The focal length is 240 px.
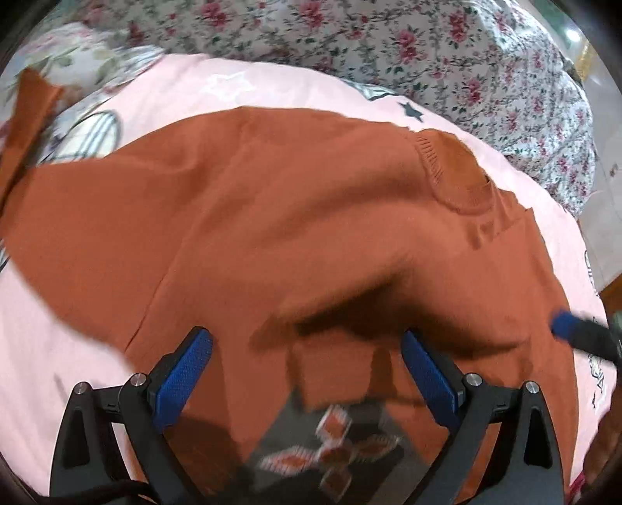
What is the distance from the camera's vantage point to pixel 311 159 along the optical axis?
0.526ft

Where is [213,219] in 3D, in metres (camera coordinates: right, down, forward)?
(-0.052, -0.023, 0.128)

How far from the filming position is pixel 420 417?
0.11 m

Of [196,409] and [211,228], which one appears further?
[211,228]

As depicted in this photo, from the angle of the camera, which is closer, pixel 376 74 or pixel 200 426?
pixel 200 426

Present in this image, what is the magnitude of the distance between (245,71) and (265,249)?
22.7 cm

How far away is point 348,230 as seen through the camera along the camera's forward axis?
0.14 meters

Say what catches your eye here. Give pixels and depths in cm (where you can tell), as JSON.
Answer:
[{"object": "pink bedsheet", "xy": [70, 369]}, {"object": "orange knit sweater", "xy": [272, 233], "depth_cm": 13.6}, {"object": "floral quilt", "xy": [389, 51]}]

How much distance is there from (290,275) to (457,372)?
9.4 cm

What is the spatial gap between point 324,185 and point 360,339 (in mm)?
97

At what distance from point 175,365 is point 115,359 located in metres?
0.06

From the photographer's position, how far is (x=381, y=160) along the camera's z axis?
0.16 m

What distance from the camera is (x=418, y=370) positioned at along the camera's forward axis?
89 mm

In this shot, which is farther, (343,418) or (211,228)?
(211,228)

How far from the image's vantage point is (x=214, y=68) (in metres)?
0.20

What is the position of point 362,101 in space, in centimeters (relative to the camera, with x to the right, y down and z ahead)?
(6.5, -18.3, 22.5)

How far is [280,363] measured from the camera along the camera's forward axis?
11.1 cm

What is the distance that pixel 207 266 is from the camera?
117 millimetres
